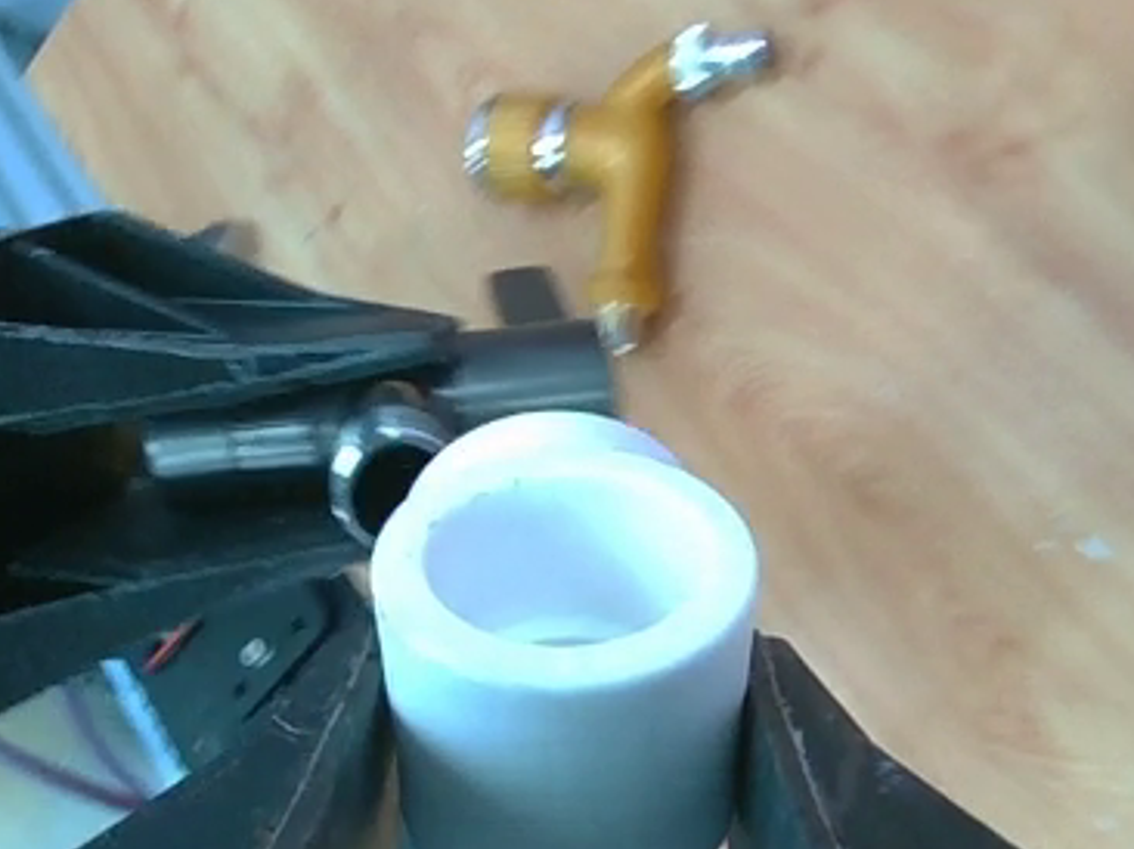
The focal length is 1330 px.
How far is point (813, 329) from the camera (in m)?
0.439
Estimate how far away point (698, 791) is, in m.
0.120
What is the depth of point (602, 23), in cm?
49.1
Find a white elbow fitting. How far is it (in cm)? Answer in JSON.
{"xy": [562, 577], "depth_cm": 12.6}
